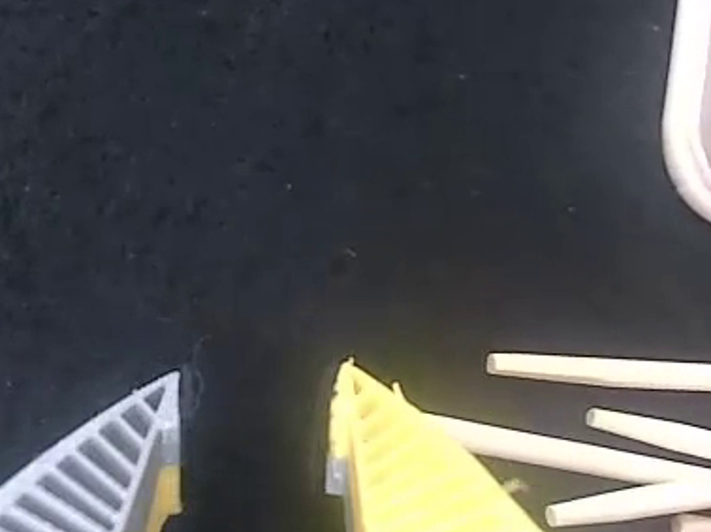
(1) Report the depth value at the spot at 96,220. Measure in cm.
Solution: 14.8 centimetres
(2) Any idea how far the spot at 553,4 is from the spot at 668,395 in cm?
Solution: 8.2 centimetres
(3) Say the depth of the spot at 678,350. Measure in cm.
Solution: 17.6 centimetres
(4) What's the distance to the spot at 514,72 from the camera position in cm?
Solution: 17.7 centimetres
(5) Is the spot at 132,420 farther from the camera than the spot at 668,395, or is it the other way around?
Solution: the spot at 668,395
